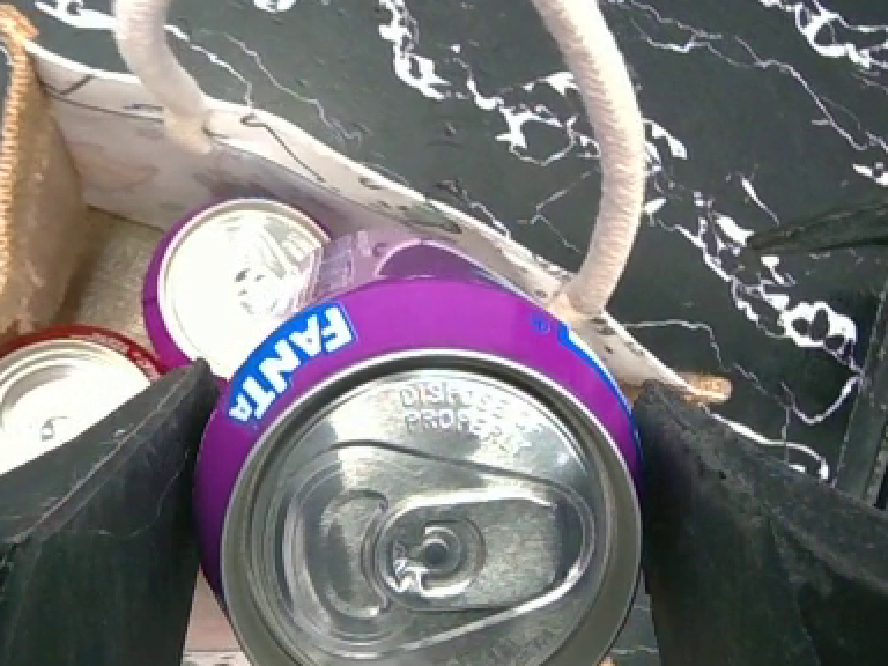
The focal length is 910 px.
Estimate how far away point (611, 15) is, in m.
0.446
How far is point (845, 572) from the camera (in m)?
0.070
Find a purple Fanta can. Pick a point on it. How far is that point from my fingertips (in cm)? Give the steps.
Where the fingertips would meet: at (423, 396), depth ~ 14.9 cm
Purple Fanta can: at (417, 507), depth ~ 11.4 cm
Ahead = object depth - fingertip depth = 11.4 - 14.9 = -3.5 cm
Right of the fingertips ~ 0.0 cm
Down from the fingertips ~ 0.9 cm
Distance = sqrt(ahead**2 + right**2 + down**2) = sqrt((-3.5)**2 + 0.0**2 + 0.9**2) = 3.6 cm
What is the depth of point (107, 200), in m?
0.340
